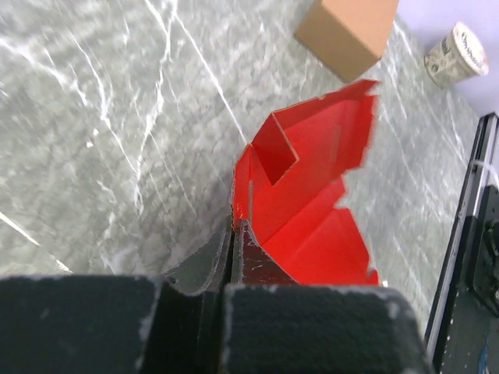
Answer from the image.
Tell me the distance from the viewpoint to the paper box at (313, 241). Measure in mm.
275 mm
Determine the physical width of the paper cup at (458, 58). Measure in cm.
9.5 cm
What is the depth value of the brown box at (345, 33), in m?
0.330 m
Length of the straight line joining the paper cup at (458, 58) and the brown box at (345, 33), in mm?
248 mm
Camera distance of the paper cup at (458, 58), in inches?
18.0 in
